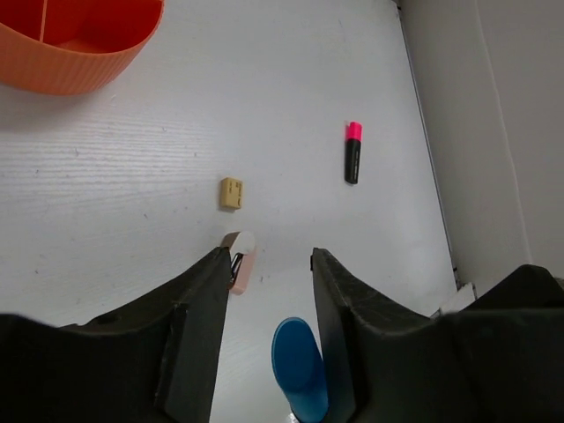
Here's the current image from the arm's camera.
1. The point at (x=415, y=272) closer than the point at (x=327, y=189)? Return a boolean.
False
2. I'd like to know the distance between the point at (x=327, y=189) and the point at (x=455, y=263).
0.503 m
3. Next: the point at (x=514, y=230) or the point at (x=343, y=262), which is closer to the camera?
The point at (x=343, y=262)
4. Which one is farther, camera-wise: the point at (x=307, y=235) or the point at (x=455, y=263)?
The point at (x=455, y=263)
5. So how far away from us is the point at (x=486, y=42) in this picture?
0.744 m
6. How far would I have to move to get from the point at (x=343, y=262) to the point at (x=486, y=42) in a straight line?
0.610 m
